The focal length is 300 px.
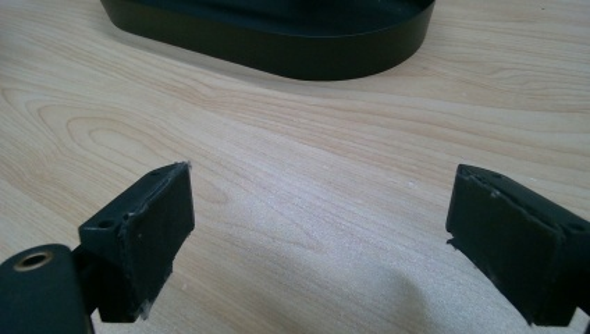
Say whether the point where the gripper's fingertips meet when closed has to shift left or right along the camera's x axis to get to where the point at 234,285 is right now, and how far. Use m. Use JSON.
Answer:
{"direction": "left", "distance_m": 0.032}

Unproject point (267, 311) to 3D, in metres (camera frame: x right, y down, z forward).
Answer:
(-0.010, 0.053, 0.111)

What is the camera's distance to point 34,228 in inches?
5.46

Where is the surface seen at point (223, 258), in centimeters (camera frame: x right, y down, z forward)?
(-2.9, 3.8, 12.4)

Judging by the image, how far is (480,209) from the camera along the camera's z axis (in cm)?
8.0

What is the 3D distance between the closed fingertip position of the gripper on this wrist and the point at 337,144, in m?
0.05

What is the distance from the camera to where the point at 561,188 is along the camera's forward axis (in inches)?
5.30

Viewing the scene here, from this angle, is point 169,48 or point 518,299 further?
point 169,48

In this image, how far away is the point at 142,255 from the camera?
67 mm

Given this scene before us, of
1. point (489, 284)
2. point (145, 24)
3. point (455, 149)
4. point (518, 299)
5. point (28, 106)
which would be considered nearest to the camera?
point (518, 299)

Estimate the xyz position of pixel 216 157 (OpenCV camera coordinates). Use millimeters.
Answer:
(-41, -5, 159)

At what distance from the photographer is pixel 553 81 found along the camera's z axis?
7.08 inches

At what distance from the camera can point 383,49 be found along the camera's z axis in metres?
0.18

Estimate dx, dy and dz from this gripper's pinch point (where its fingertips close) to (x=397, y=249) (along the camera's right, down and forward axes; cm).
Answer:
(3.3, 2.7, 1.0)

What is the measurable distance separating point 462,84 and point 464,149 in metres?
0.06

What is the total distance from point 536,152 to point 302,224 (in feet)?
0.40

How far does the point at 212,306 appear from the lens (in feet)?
0.37

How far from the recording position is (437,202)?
0.13 meters

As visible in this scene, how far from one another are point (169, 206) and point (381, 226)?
87 millimetres

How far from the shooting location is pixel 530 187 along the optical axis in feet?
0.45

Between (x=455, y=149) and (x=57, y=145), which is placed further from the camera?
(x=57, y=145)

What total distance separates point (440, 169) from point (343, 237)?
6.0 cm

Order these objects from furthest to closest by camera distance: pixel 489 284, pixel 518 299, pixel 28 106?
pixel 28 106 > pixel 489 284 > pixel 518 299

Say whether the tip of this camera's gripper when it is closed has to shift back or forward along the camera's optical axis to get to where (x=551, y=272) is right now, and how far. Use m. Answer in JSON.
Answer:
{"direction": "back", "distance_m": 0.051}

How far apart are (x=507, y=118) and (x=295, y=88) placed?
12.0 cm

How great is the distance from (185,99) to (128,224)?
0.473 feet

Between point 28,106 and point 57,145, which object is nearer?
point 57,145
